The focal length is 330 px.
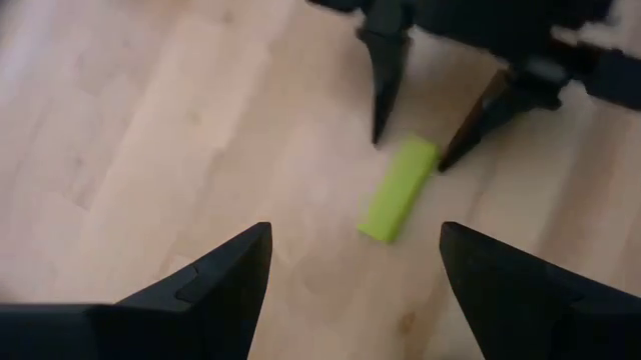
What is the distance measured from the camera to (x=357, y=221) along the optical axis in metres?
0.238

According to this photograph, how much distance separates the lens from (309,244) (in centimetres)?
24.2

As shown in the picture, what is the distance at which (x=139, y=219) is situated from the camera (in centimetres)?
26.9

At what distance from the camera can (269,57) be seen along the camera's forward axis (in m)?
0.265

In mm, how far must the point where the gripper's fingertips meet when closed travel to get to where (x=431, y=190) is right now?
140

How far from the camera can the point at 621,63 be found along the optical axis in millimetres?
151

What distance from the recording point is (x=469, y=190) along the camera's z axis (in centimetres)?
22.7

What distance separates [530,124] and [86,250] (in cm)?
36.4

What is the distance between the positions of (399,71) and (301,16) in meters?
0.114

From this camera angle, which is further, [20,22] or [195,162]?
[20,22]

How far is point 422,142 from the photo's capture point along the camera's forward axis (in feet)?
0.738

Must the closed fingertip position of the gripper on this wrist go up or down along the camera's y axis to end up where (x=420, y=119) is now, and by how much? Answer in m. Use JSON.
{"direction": "up", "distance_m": 0.066}

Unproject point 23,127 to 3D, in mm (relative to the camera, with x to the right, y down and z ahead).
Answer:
(-281, -53, 301)

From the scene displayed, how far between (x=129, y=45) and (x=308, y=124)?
18.6 centimetres

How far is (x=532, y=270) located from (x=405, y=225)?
162 millimetres

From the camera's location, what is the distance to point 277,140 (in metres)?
0.256

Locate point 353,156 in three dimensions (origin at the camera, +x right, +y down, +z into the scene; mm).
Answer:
(22, -20, 244)

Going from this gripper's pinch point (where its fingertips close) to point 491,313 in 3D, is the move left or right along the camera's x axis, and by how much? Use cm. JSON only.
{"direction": "right", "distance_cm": 3.0}

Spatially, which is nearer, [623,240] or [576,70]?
[576,70]

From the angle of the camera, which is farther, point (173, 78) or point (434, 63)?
point (173, 78)

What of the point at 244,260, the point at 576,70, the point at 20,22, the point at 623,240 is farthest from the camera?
the point at 20,22

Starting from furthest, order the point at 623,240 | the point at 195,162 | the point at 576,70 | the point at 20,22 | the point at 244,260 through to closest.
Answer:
the point at 20,22 > the point at 195,162 > the point at 623,240 > the point at 576,70 > the point at 244,260

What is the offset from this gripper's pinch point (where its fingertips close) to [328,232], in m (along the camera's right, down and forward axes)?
(-0.007, 0.017, 0.132)

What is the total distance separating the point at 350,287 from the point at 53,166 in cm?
28.4

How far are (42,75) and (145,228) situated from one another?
0.612 feet

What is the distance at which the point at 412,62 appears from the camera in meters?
0.244

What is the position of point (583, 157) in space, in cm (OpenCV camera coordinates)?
(17.5, -1.8, 21.7)
